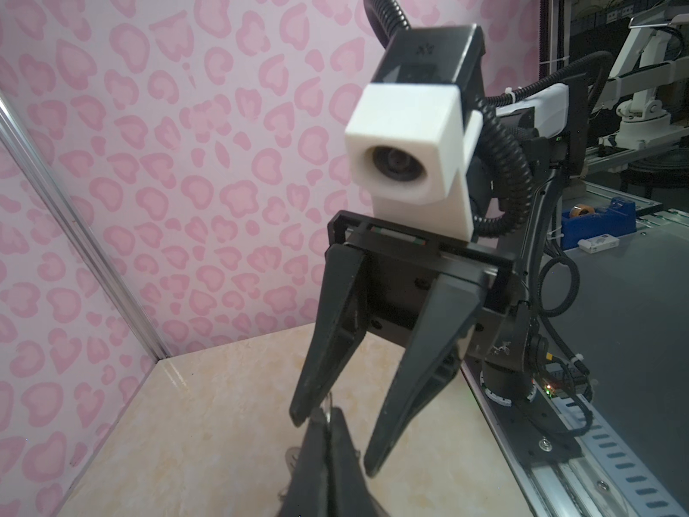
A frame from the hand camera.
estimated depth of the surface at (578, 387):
428 mm
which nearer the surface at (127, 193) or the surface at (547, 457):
the surface at (547, 457)
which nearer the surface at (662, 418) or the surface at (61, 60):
the surface at (662, 418)
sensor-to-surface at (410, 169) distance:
104 mm
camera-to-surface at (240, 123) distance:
583 mm
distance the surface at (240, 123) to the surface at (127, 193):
298 mm
